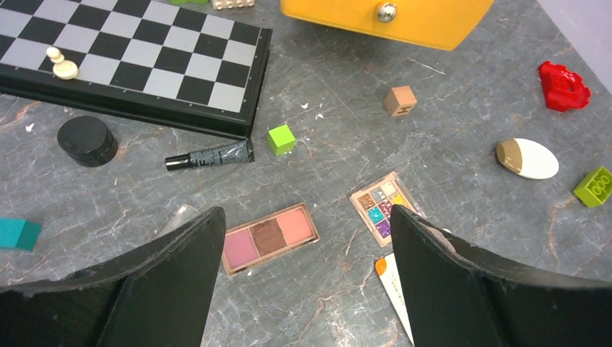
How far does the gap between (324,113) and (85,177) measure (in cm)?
29.1

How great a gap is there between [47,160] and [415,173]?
1.412 feet

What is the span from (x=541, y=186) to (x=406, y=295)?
45.3 cm

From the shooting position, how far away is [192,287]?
0.106 meters

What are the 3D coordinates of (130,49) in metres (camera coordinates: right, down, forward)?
(-0.210, -0.145, 0.360)

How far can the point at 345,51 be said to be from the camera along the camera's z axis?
484 mm

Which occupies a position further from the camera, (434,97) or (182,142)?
(434,97)

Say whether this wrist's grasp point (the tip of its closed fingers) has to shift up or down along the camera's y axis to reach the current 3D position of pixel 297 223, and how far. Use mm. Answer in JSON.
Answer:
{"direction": "down", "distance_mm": 36}

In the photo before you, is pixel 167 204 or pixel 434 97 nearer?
pixel 167 204

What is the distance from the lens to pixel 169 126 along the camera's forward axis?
0.370m

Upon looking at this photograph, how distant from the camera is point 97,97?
335 millimetres

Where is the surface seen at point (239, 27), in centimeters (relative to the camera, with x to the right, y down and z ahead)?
(-9.4, -19.3, 40.9)

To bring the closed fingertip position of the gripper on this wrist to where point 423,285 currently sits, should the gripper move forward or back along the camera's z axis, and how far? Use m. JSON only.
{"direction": "back", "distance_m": 0.043}

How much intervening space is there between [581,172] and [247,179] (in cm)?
51.5

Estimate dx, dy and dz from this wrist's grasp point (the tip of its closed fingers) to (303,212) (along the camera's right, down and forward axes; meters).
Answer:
(-0.007, 0.025, 0.209)

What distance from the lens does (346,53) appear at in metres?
0.483

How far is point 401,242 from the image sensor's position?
130mm

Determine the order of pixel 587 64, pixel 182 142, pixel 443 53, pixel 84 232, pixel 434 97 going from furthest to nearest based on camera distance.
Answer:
pixel 587 64, pixel 443 53, pixel 434 97, pixel 182 142, pixel 84 232

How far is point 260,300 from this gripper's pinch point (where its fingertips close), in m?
0.207

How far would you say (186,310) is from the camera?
10.1 cm

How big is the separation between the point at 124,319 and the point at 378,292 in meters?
0.317

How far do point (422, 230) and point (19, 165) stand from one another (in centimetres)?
40.3

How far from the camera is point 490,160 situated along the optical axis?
457 mm

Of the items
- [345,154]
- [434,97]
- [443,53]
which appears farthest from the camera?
[443,53]

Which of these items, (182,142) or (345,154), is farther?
(345,154)

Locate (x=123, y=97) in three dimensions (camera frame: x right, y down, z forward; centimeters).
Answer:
(-20.2, -8.2, 33.4)

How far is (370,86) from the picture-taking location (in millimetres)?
466
